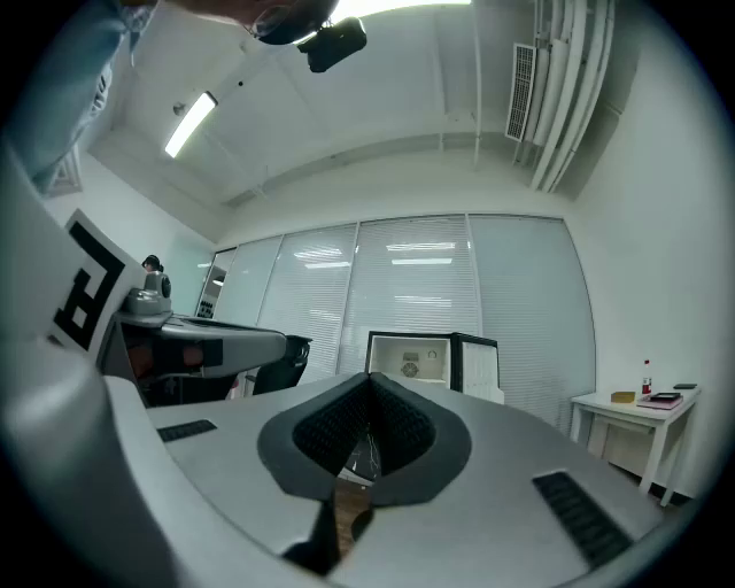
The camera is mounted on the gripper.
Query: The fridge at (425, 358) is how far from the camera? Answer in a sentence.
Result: I'd estimate 0.94 m.
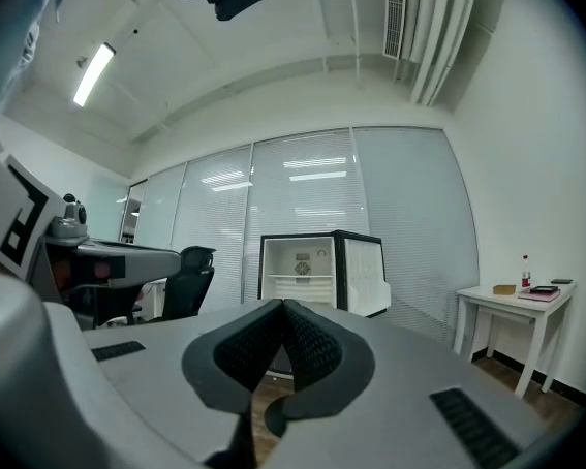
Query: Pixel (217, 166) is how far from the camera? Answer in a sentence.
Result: I'd estimate 1.63 m.
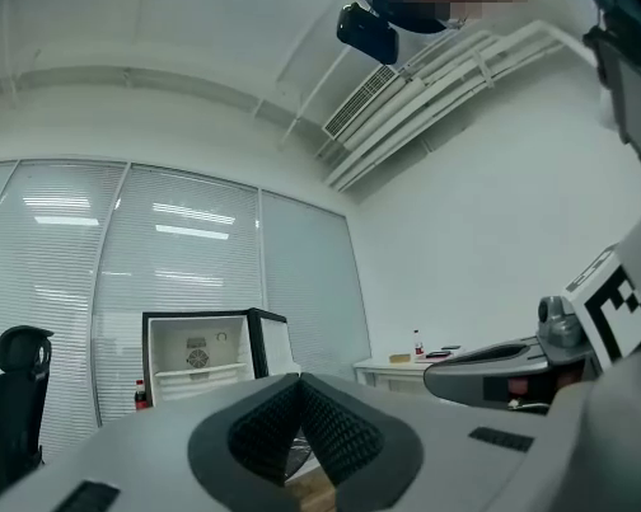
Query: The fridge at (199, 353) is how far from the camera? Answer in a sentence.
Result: I'd estimate 0.70 m.
